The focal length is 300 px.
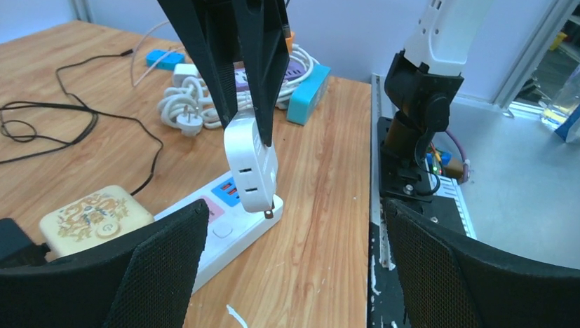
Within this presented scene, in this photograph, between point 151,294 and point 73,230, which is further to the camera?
point 73,230

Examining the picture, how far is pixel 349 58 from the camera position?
703 millimetres

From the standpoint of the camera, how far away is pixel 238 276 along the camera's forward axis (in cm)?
28.6

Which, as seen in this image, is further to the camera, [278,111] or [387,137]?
[278,111]

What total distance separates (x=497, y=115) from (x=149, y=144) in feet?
2.208

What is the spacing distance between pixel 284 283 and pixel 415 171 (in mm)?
255

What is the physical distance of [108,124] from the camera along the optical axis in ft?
1.435

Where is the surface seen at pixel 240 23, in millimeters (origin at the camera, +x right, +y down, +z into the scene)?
(-27, -77, 167)

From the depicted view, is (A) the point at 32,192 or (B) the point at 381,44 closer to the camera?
(A) the point at 32,192

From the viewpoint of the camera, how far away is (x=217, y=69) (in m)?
0.180

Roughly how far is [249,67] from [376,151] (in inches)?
13.44

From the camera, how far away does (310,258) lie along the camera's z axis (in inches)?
12.26

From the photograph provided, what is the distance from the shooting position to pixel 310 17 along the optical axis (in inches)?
26.16

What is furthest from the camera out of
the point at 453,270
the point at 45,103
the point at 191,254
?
the point at 45,103

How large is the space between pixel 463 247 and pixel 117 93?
55.1 centimetres

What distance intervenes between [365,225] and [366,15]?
0.488 m

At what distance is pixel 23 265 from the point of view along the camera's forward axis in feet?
0.703

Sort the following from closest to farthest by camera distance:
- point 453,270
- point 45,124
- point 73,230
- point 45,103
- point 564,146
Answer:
point 453,270 < point 73,230 < point 45,124 < point 45,103 < point 564,146

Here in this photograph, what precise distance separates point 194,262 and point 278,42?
0.493 feet

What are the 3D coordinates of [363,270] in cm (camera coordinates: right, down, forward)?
(7.6, 11.0, 30.8)

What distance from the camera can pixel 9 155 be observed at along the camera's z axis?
366mm

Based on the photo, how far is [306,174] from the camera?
1.347 feet

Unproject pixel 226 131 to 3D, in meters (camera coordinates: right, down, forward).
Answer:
(-0.036, -0.018, 0.172)
